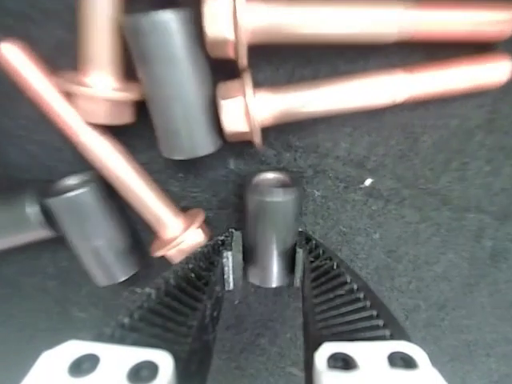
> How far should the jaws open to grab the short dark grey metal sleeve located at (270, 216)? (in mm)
approx. 18 millimeters
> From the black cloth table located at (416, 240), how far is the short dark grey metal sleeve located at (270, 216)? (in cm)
approx. 5.9 centimeters
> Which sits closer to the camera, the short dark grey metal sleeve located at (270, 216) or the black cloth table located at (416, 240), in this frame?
the short dark grey metal sleeve
